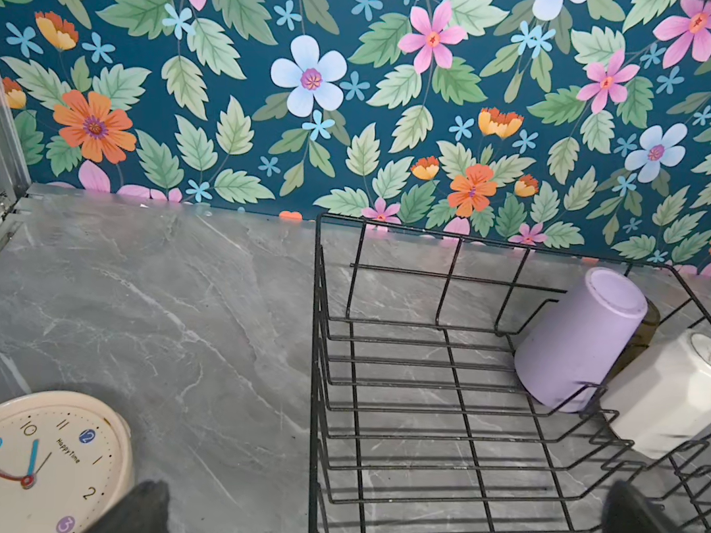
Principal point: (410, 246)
Relative to the camera, what is the 3D location of the round cream clock? Give three values in inches along the axes x right, y down, z forward. Answer: (-10.0, 5.8, 11.9)
Determine the 3D coordinates of the lilac tumbler in the camera frame, defined as x right, y down, z forward, and express them in inches. Answer: (7.1, 3.2, 16.8)
